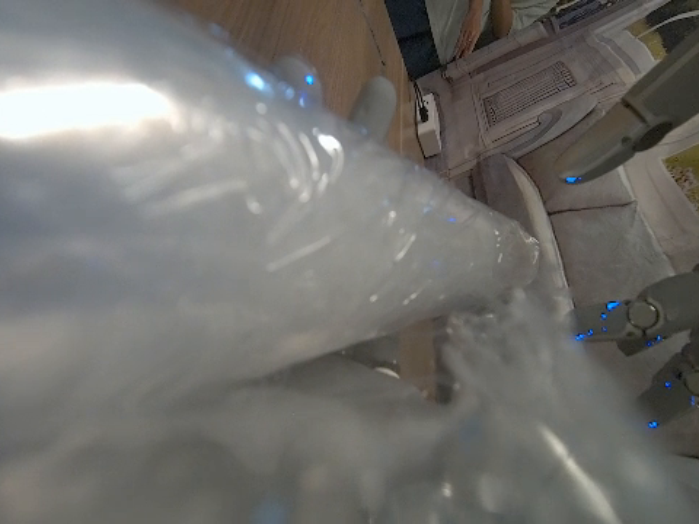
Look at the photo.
> What is the distance between the camera and the point at (625, 271), in mm?
490mm
> What depth does the camera see the point at (490, 77) at, in mm?
871mm
> The point at (474, 48) closer than 800mm to the lens? Write 1 for yes and 0 for no.
0
> I'd like the distance from the camera to the point at (558, 35). I need it in mm.
801mm
> At what distance from the camera does the point at (503, 58) appear, in mm?
884mm
> What is the depth value of the point at (641, 203), in mm?
523mm
> Could you check if the point at (674, 443) is closer to the camera than 200mm? Write 1 for yes and 0 for no.
0
